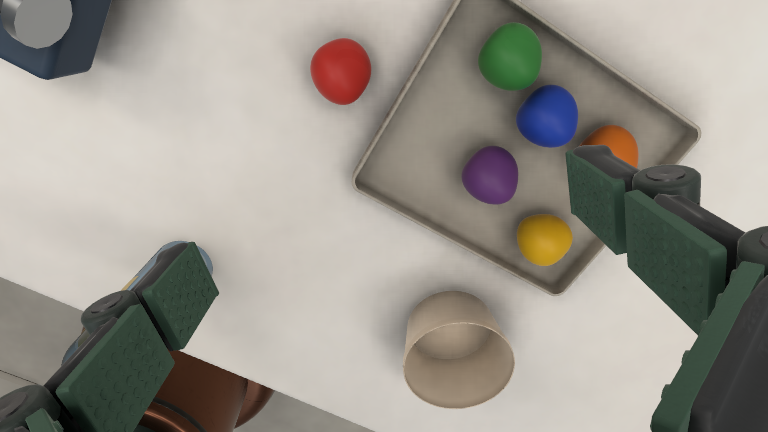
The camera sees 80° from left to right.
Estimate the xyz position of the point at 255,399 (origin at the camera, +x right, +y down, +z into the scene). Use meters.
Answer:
(-0.344, 0.491, 1.220)

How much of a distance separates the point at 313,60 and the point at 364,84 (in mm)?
39

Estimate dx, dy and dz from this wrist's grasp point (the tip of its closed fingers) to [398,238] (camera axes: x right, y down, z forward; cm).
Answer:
(1.4, 1.6, 24.3)

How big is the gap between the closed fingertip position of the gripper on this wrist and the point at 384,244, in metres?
0.246

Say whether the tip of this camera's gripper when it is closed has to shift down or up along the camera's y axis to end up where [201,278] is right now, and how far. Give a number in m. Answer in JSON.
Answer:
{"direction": "down", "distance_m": 0.020}

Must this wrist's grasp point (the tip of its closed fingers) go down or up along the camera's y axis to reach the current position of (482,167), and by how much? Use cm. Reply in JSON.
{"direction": "up", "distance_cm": 4.1}

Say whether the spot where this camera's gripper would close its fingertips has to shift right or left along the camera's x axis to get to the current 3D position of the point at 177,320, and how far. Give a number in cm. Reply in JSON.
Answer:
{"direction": "left", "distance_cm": 6.7}

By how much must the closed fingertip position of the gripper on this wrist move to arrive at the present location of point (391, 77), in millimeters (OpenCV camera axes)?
(7, -112, 185)

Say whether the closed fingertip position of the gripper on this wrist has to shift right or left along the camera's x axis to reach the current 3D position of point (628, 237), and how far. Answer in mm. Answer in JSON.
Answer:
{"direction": "right", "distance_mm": 69}

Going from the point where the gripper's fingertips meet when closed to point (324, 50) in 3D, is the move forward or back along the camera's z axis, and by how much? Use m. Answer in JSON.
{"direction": "forward", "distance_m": 0.144}

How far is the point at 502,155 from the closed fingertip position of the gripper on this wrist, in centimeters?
20.7

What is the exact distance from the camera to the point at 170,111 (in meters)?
0.365

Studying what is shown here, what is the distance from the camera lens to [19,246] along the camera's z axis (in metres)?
0.414

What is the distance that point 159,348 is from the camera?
140mm

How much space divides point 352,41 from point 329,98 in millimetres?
43

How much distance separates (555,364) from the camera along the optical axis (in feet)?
1.559

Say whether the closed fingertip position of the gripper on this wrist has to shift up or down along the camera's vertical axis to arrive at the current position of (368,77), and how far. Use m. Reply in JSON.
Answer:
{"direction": "up", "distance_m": 0.104}

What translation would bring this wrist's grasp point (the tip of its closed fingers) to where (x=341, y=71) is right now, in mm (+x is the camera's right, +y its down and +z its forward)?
(-28, -103, 142)

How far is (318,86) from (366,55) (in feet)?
0.135

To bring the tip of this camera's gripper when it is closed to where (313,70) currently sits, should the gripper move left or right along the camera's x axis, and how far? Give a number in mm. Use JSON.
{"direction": "left", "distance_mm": 48}
